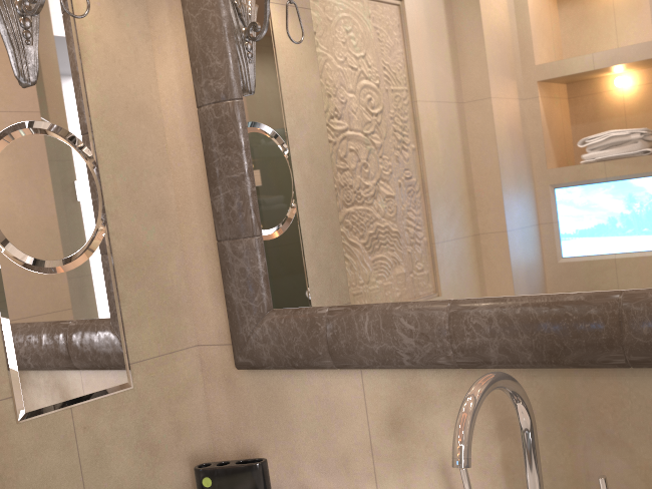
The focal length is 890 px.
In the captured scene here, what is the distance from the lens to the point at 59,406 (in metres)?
1.37

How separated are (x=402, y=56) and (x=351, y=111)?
12 cm

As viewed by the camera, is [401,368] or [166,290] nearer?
[401,368]

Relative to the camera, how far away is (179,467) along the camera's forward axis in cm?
154

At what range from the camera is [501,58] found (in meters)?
1.16

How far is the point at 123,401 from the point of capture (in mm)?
1468

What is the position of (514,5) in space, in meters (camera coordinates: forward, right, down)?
(1.14, 0.24, -0.31)

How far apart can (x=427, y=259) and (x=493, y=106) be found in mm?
235

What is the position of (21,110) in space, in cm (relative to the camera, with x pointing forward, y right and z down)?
(137, -45, -20)

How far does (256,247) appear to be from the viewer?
4.76 feet

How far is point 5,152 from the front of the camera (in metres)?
1.34

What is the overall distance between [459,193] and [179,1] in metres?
0.63

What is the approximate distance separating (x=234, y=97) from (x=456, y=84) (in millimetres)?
401

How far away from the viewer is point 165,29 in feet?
5.11

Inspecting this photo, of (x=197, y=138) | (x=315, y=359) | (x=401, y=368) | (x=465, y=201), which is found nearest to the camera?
(x=465, y=201)

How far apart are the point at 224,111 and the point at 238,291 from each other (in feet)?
0.95

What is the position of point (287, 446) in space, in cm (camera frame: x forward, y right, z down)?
(150, -6, 34)

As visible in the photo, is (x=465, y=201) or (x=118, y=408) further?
(x=118, y=408)

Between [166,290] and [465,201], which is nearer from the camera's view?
[465,201]

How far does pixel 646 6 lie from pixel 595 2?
6 cm

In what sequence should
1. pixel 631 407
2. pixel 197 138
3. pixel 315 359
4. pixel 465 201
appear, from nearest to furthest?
pixel 631 407 < pixel 465 201 < pixel 315 359 < pixel 197 138

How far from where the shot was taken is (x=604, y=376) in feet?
3.73

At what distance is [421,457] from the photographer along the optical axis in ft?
4.36
